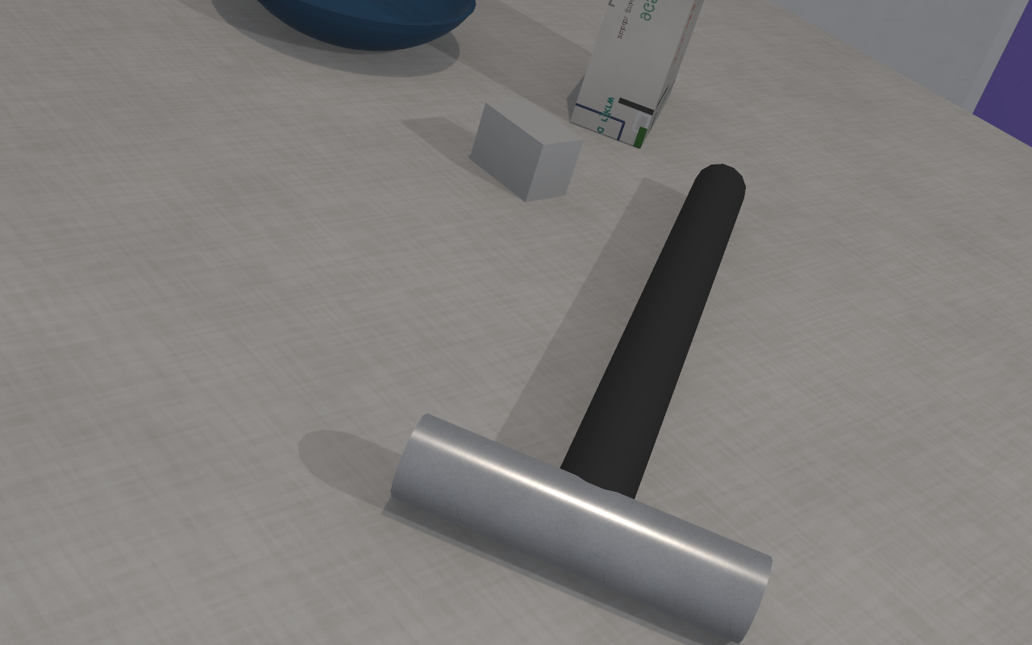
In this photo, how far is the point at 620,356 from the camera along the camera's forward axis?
456mm

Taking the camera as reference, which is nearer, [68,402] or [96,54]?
[68,402]

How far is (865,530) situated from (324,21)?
1.179 ft

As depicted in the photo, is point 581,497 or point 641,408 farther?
point 641,408

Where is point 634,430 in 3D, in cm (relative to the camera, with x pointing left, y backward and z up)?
(-3.8, -41.5, -3.4)

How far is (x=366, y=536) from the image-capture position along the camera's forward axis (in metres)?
0.377

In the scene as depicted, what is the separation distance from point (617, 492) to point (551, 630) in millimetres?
47

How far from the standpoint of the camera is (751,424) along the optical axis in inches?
19.01

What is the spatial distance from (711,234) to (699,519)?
6.42 inches

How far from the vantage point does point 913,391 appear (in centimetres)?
53.8

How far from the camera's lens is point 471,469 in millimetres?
377

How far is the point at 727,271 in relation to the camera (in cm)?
58.3

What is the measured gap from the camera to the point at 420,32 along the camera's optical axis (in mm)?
653

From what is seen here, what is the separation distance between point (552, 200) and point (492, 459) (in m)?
0.236

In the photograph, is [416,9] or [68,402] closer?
[68,402]

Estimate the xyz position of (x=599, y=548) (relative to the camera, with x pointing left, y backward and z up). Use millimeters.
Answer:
(-24, -372, -64)

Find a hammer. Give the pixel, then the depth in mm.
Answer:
(611, 455), 399 mm

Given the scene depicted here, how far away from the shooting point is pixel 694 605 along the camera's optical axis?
37.0 centimetres
